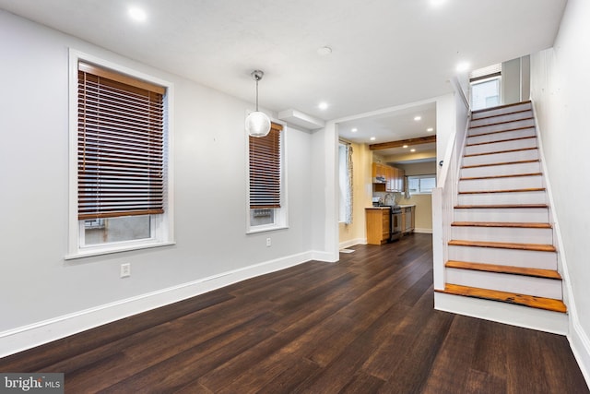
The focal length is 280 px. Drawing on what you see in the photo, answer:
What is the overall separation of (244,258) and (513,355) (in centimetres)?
293

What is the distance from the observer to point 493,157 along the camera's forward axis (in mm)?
3887

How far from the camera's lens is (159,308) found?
281 cm

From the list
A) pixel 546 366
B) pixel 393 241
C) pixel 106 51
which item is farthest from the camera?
pixel 393 241

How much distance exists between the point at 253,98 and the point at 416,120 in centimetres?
297

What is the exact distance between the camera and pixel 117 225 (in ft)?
9.00

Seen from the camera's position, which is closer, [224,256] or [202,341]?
[202,341]

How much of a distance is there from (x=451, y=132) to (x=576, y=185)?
1807 mm

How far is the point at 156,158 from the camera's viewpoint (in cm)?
294

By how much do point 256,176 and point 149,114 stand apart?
163 centimetres

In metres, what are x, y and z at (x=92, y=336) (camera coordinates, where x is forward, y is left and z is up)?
(2.24, 1.64, -1.13)

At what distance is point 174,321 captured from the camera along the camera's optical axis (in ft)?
8.24

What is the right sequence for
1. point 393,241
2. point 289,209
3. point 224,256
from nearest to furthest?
point 224,256 → point 289,209 → point 393,241

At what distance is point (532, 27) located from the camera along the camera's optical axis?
7.55 feet

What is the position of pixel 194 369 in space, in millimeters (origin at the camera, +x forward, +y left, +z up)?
(1790, 647, -1115)

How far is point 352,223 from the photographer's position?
6.66 m

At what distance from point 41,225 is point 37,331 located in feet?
2.64

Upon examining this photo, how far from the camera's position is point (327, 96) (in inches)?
148

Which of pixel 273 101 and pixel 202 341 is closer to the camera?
pixel 202 341

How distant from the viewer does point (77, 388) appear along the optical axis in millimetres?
1602

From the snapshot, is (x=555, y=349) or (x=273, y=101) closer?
(x=555, y=349)

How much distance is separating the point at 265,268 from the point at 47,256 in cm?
250

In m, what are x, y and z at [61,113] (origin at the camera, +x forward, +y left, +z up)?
(2.29, 1.93, 0.69)
